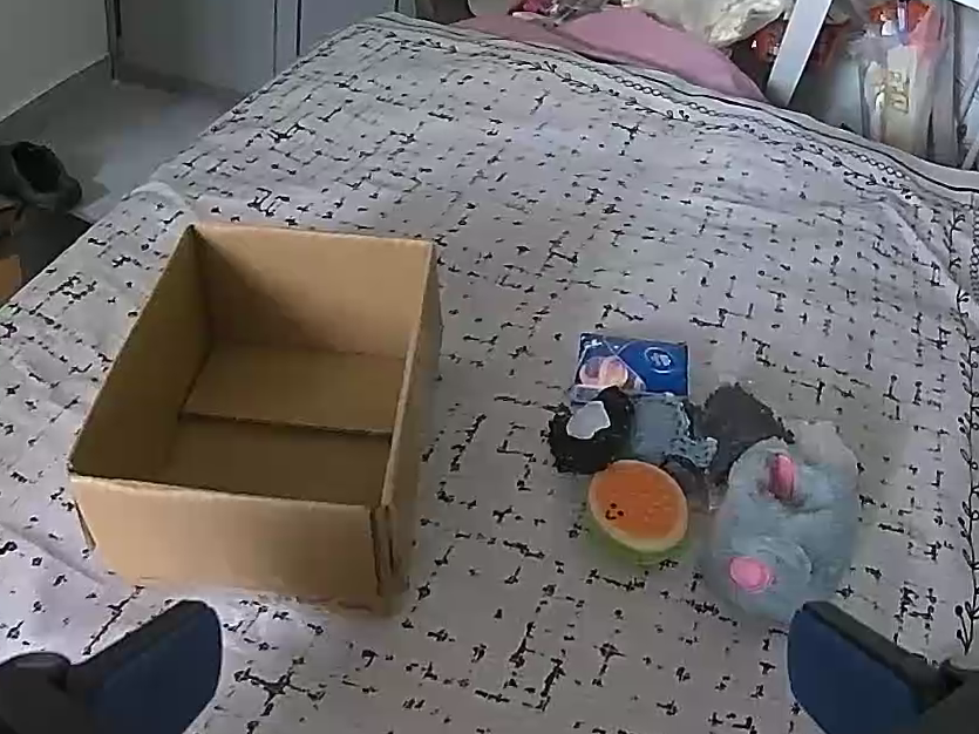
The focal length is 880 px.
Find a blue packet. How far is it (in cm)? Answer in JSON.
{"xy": [637, 367], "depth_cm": 54.3}
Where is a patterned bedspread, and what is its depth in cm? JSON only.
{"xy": [820, 266], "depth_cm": 68.9}
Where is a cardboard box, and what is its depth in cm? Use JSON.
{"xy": [253, 436], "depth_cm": 50.2}
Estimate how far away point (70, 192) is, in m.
1.392
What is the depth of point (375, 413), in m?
0.521
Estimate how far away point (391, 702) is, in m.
0.395
